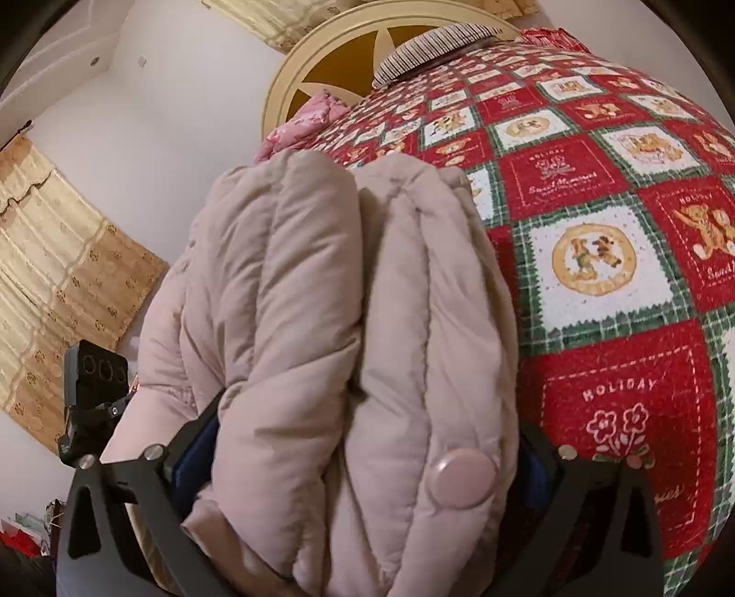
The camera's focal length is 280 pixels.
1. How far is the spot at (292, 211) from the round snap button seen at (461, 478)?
87 mm.
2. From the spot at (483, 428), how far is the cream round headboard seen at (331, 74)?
1781 mm.
